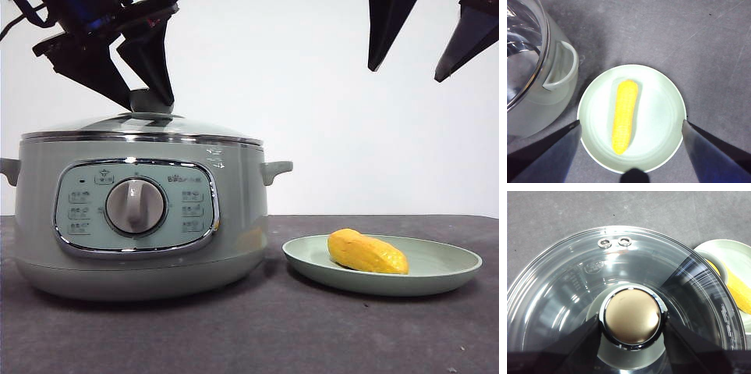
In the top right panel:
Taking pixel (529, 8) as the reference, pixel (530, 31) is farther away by 5.1 centimetres.
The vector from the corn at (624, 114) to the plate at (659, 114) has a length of 7.5 centimetres.
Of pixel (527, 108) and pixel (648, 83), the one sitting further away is pixel (648, 83).
